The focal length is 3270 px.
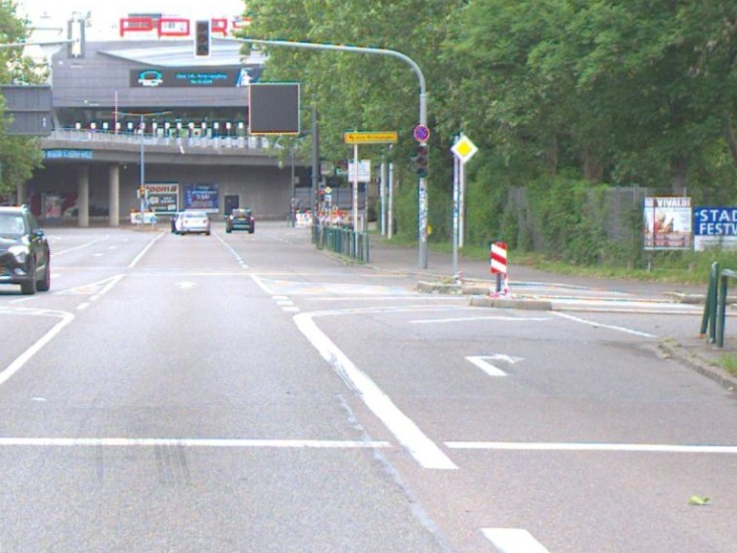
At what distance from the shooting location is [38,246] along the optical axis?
201 ft

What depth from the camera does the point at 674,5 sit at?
76.4 meters

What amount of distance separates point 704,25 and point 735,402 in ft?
160

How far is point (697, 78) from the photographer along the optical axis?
75.8 metres

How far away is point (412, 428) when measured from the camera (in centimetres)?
2332

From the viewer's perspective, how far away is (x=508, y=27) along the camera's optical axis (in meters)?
77.6

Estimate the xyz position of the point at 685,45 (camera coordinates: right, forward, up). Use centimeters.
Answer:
(720, 7466, 520)

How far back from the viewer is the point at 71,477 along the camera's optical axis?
62.1ft

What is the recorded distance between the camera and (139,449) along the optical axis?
20797mm

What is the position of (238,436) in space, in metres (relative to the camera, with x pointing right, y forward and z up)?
(-0.89, 22.32, -1.08)

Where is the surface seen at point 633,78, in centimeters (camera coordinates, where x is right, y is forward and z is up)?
(634, 7877, 470)

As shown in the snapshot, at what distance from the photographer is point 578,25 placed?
7508cm

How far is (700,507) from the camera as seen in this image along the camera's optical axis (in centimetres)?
1755
